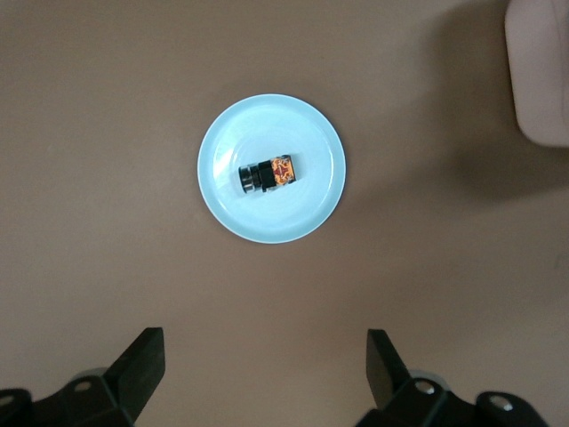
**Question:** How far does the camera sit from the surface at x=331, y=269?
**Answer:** 47.5 cm.

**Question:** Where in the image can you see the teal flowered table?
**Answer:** Teal flowered table not visible.

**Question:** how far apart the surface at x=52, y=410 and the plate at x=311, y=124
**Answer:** 38.8 cm.

